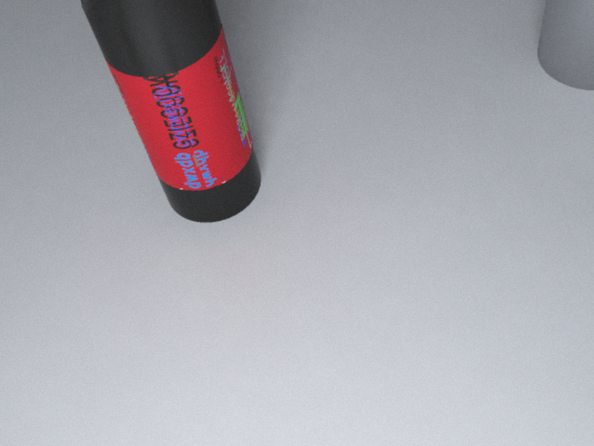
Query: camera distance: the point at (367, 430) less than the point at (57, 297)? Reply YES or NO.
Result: YES.
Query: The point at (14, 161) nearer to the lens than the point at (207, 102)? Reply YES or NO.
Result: NO.
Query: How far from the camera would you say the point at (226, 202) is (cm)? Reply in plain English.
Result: The camera is 54.3 cm from the point at (226, 202).
